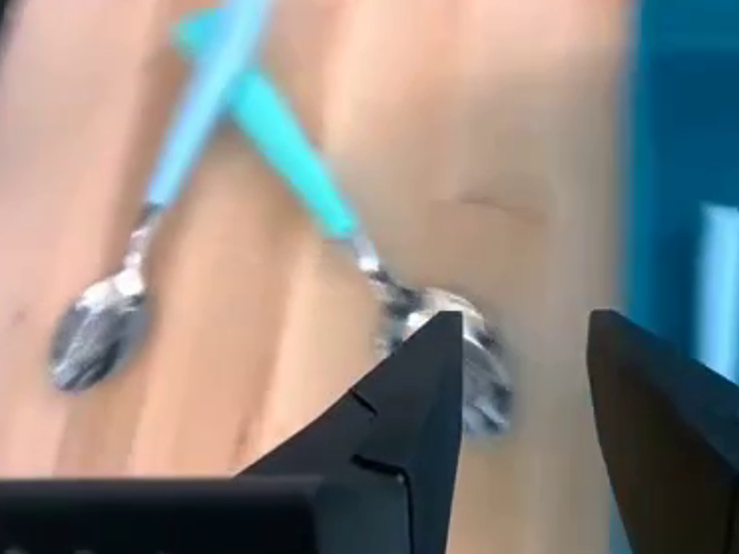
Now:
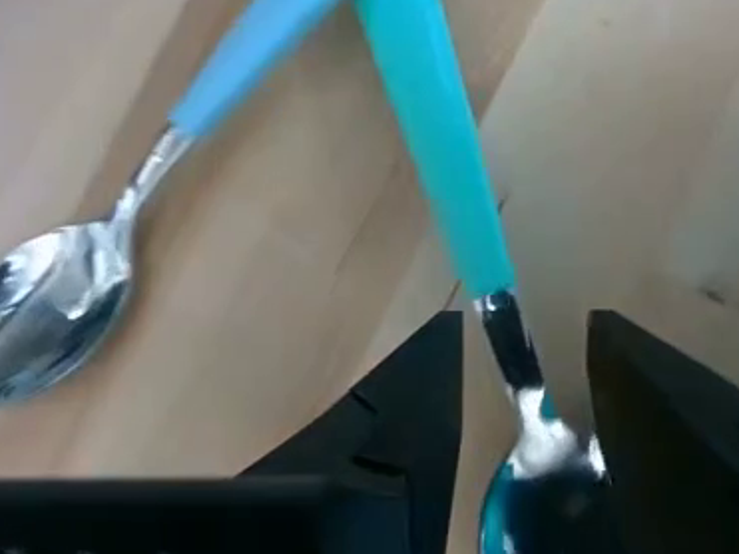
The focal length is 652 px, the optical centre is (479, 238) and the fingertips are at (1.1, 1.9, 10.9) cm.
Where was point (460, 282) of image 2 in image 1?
[331, 241]
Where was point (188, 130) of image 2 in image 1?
[158, 206]
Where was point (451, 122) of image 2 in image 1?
[301, 157]
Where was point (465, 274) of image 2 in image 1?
[330, 232]
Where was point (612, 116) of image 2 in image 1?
[390, 125]
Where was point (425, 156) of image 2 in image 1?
[291, 180]
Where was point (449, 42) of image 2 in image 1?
[288, 115]
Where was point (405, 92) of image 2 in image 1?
[270, 150]
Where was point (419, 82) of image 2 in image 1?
[277, 142]
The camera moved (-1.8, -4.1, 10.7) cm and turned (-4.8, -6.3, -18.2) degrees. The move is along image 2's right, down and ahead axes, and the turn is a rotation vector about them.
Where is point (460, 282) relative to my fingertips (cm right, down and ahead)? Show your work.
Match in image 1: (331, 241)
Lens distortion: small
With the camera's turn undone = (331, 241) rotated by (4.8, 6.3, 18.2) degrees = (418, 153)
Disparity in y = 153 - 282 = -129 px
Pixels from centre = 153 - 238 = -85 px
Depth = (focal length * move down - pixels from centre * move ahead) / disparity = (652 * (-4.1) - (-85) * 10.7) / (-129) = (-2673.2 - (-909.5)) / (-129) = -1763.7 / (-129) = 13.7 cm
Right of the camera = (x - centre x) * depth / focal length = (460 - 479) * 13.7 / 652 = -0.4 cm
Down from the camera = (y - centre y) * depth / focal length = (282 - 238) * 13.7 / 652 = 0.9 cm
Offset = (right, down, depth) - fingertips = (-0.4, 0.9, 13.7) - (1.1, 1.9, 10.9) = (-1.5, -1.0, 2.8) cm
Is that point where the fingertips would close? no
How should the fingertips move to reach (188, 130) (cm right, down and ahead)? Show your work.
Match in image 1: (158, 206)
Lens distortion: small
With the camera's turn undone = (158, 206) rotated by (4.8, 6.3, 18.2) degrees = (271, 69)
Disparity in x = 271 - 188 = 83 px
Pixels from centre = 271 - 479 = -208 px
Depth = (focal length * move right - pixels from centre * move ahead) / disparity = (652 * (-1.8) - (-208) * 10.7) / 83 = (-1173.6 - (-2225.6)) / 83 = 1052 / 83 = 12.7 cm
Right of the camera = (x - centre x) * depth / focal length = (188 - 479) * 12.7 / 652 = -5.7 cm
Down from the camera = (y - centre y) * depth / focal length = (130 - 238) * 12.7 / 652 = -2.1 cm
Offset = (right, down, depth) - fingertips = (-5.7, -2.1, 12.7) - (1.1, 1.9, 10.9) = (-6.8, -4.0, 1.8) cm
Is that point where the fingertips would close? no
